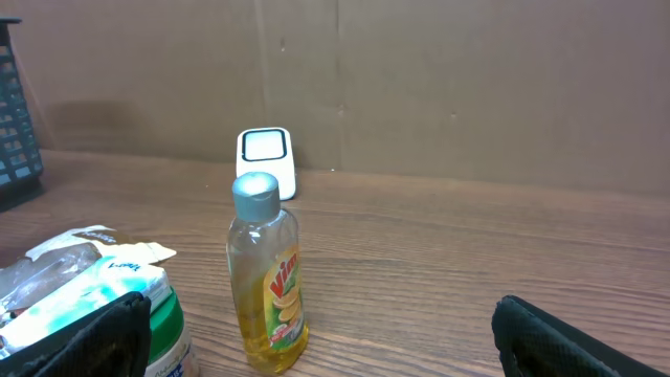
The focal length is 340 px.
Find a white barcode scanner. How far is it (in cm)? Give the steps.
Position in the image: (264, 142)
Opposite edges: (237, 163), (293, 163)
Span in the image = 293 - 237 = 56 px
Physical span ≈ 8.9 cm
Distance from the camera = focal length × physical span / span in the image = 340 × 8.9 / 56 = 54.0 cm
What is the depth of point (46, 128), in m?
0.824
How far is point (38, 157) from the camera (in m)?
0.580
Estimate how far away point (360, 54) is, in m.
0.559
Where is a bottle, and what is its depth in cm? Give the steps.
Position in the image: (264, 257)
Opposite edges: (230, 276), (299, 269)
Span in the image = √((299 - 230)² + (276 - 269)²) = 69 px
Physical span ≈ 5.0 cm
Distance from the camera = focal length × physical span / span in the image = 340 × 5.0 / 69 = 24.6 cm
